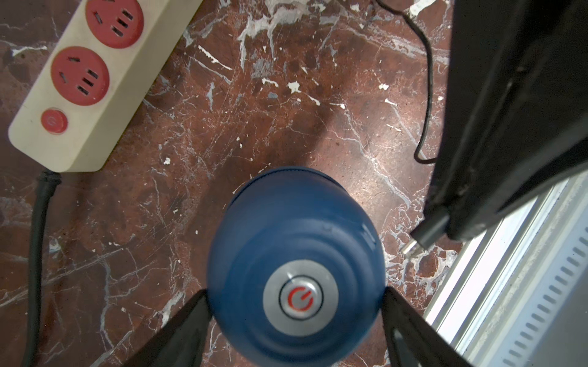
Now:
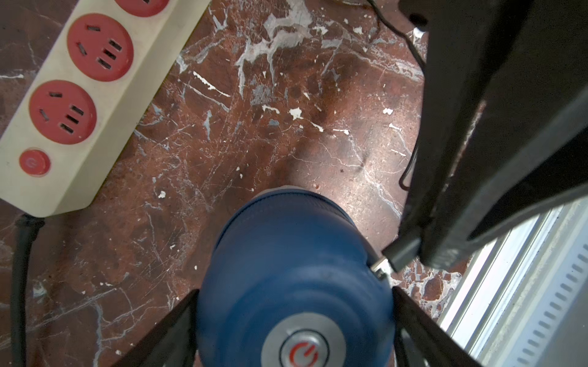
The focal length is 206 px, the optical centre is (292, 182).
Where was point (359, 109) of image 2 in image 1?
[356, 84]
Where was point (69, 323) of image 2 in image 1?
[79, 278]
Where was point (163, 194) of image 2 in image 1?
[167, 161]
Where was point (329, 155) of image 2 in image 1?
[326, 128]
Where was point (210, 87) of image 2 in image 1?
[214, 60]
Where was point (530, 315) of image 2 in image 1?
[528, 297]
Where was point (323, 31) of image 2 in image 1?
[321, 8]
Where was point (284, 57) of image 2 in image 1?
[283, 32]
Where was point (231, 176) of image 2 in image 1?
[231, 145]
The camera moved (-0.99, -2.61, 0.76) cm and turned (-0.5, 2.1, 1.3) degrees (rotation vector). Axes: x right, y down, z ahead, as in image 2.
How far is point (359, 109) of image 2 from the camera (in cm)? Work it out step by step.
Same point in image 1: (356, 84)
Lens distortion: small, but non-square pixels can throw off triangulation
Estimated depth ≈ 17.9 cm
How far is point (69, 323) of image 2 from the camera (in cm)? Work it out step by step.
Same point in image 1: (79, 278)
Lens distortion: small, but non-square pixels can throw off triangulation
Estimated depth ≈ 17.3 cm
